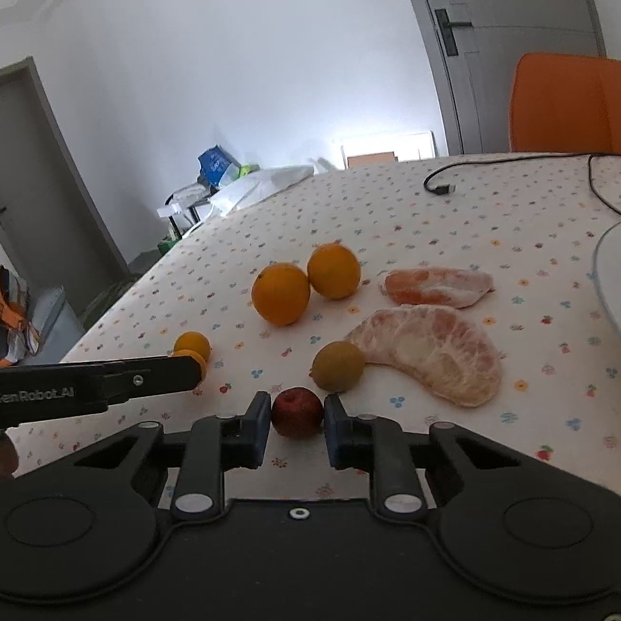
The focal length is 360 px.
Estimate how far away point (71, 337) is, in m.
1.356
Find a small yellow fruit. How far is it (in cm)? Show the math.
Location: (195, 341)
Opposite edges: (177, 338), (211, 350)
Size in the image = √((211 − 177)² + (350 − 338)²) = 36 px
True size ≈ 2.4 cm
Depth = focal length × true size ÷ size in the image = 360 × 2.4 ÷ 36 = 24.0 cm
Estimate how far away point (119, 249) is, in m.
2.549
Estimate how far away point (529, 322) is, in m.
0.175
